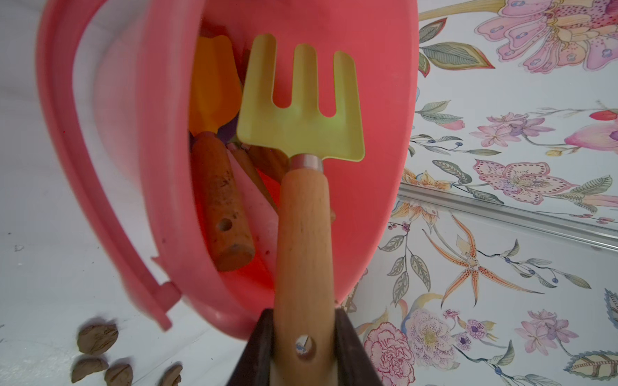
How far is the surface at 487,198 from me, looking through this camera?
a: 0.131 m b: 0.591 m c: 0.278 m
b
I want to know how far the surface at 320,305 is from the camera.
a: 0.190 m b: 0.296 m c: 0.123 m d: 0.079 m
d
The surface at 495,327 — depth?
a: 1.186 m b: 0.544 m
b
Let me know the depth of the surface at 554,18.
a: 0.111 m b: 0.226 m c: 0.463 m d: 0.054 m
b
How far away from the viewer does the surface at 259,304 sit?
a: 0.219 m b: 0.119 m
b
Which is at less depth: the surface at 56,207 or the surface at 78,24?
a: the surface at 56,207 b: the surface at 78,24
b
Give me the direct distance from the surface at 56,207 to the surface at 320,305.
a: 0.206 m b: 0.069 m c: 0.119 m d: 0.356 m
a
